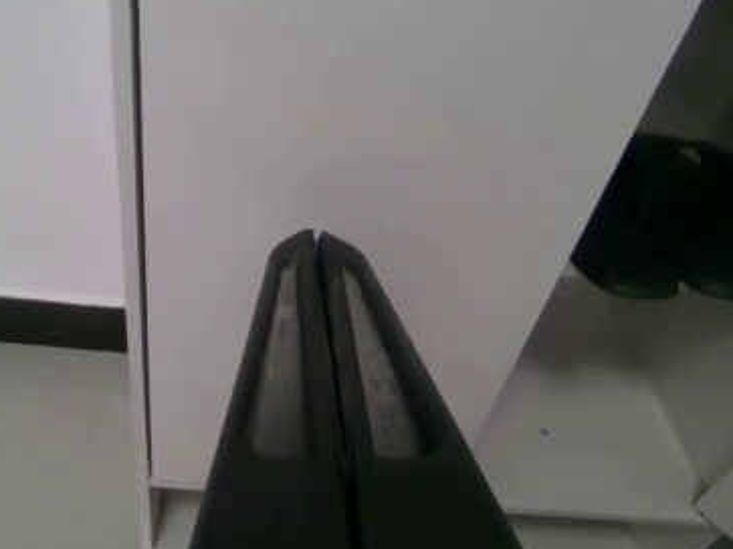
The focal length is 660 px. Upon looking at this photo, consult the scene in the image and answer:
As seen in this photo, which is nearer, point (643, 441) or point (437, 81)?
point (437, 81)

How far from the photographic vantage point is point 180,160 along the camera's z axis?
0.26m

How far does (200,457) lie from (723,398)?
0.37 metres

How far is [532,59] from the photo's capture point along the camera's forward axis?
255 mm

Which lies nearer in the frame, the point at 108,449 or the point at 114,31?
the point at 114,31

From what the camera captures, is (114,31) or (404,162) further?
(404,162)

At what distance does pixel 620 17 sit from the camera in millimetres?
250

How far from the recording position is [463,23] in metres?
0.24

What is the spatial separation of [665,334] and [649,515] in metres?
0.15

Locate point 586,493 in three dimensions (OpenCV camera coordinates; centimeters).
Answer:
(15.5, 15.8, 50.3)

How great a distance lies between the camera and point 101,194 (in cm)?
52.3

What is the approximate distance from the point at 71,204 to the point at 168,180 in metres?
0.31

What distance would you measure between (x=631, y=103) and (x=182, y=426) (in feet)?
0.90

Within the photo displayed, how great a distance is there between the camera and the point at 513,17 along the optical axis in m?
0.24

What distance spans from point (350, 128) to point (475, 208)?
7.0 cm

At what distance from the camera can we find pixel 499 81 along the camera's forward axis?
0.26m

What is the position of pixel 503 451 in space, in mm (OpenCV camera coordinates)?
(99, 132, 513)

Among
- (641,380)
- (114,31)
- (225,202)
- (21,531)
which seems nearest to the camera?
(114,31)

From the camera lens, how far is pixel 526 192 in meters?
0.29

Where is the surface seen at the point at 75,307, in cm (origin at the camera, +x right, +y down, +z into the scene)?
(-27.6, 3.1, 59.0)

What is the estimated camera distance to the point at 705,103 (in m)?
0.54

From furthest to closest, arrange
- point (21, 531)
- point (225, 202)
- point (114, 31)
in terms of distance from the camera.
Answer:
point (21, 531), point (225, 202), point (114, 31)

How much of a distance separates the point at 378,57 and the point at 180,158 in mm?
85
